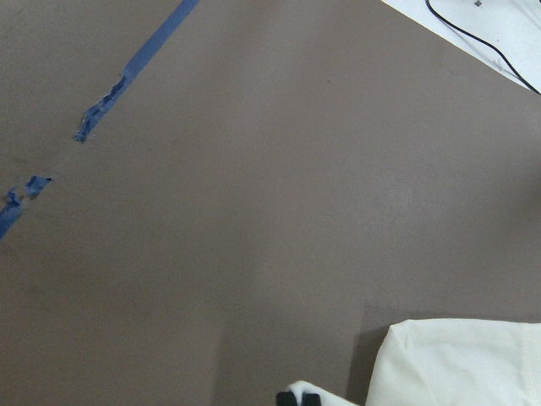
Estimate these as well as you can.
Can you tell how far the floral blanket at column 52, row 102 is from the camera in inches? No floral blanket in view, so I can't say.
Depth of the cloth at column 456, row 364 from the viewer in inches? Depth: 9.7 inches.
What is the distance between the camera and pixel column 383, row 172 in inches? It's 11.3 inches away.
